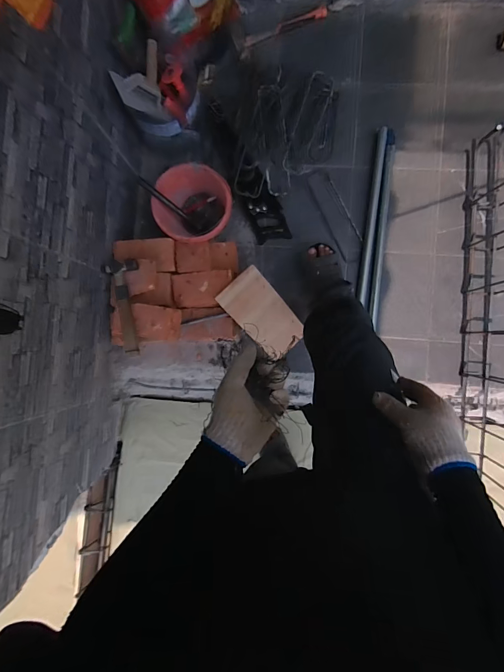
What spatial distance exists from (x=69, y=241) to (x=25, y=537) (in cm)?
74.4

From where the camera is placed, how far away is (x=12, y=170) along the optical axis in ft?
2.359

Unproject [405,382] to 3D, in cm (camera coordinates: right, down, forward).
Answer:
(25.3, 7.8, 57.2)

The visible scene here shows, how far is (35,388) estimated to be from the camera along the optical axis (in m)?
0.831

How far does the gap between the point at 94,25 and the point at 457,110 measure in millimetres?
1212

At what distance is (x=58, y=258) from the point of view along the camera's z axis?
2.908 feet

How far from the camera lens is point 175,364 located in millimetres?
1264

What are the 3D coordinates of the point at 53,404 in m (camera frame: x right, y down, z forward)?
(-0.520, 0.179, 0.907)

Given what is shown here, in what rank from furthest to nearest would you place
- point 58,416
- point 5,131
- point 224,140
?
point 224,140 > point 58,416 > point 5,131

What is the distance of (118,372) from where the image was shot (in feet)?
4.087

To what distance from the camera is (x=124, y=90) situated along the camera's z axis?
3.411 ft

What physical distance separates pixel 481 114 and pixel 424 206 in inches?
15.49

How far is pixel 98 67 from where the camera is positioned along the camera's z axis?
1015mm

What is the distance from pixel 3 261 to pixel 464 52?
1.644m

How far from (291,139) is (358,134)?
0.254 meters

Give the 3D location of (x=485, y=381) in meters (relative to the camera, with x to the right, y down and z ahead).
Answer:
(0.815, 0.159, 1.209)

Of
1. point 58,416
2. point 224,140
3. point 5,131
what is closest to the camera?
point 5,131

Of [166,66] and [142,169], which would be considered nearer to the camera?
[166,66]

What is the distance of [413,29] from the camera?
1269mm

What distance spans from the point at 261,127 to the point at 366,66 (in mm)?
466

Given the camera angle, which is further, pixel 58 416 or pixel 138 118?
pixel 138 118

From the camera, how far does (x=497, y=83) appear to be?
4.093 feet

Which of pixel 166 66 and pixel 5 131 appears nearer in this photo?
pixel 5 131
